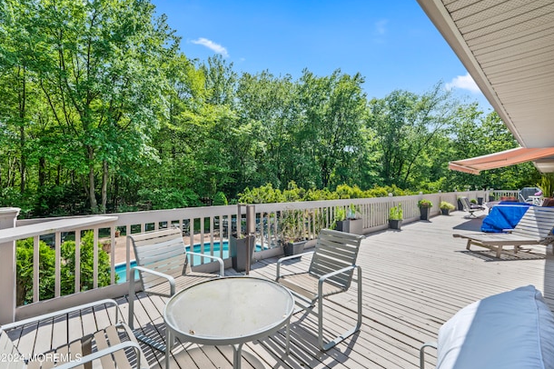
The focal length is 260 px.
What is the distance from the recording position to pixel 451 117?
20.6m

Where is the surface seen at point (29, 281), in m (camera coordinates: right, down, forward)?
(-3.18, 1.24, 3.39)

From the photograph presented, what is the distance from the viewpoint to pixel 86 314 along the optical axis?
282cm

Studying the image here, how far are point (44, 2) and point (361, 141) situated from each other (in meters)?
18.2

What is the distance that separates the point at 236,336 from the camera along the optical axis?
145 centimetres

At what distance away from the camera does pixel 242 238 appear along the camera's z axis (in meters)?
4.11

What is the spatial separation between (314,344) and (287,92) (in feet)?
60.9

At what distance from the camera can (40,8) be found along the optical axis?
9.73 metres

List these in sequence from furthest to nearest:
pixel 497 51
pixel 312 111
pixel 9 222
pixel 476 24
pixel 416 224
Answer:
pixel 312 111, pixel 416 224, pixel 9 222, pixel 497 51, pixel 476 24

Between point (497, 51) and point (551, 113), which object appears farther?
point (551, 113)

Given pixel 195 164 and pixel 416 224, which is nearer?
pixel 416 224

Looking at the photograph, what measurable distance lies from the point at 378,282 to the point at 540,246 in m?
5.04

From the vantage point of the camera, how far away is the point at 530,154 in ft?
28.9

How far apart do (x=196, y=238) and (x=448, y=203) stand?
11029 millimetres

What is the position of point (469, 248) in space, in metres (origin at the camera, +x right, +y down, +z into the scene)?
(4.14, 1.37, 5.42)

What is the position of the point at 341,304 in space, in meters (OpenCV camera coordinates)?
(0.76, 1.42, 3.03)

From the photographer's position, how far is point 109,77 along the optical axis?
1128 centimetres

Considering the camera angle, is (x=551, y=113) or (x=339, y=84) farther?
(x=339, y=84)

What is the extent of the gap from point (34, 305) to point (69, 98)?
12.0 metres

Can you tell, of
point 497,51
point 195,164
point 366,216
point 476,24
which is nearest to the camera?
point 476,24

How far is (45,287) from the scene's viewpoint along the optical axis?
3.63 metres

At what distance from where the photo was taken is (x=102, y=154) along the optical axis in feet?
35.7

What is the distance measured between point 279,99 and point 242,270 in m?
16.5
